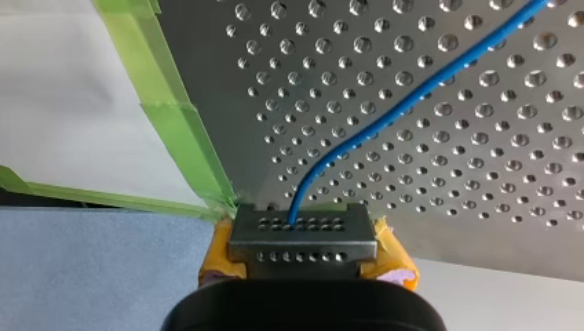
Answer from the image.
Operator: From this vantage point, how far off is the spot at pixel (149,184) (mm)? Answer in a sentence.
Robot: The z-distance from the camera to the spot at pixel (149,184) is 388 mm.
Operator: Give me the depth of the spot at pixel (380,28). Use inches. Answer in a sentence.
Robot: The spot at pixel (380,28) lies at roughly 7.9 in from the camera.
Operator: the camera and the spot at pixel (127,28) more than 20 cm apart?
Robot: yes
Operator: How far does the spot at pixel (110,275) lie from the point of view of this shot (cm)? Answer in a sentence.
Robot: The distance from the camera to the spot at pixel (110,275) is 53.1 cm.
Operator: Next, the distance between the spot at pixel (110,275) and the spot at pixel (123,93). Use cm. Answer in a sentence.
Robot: The vector from the spot at pixel (110,275) to the spot at pixel (123,93) has a length of 32.0 cm.
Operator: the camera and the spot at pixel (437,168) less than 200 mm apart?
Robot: no
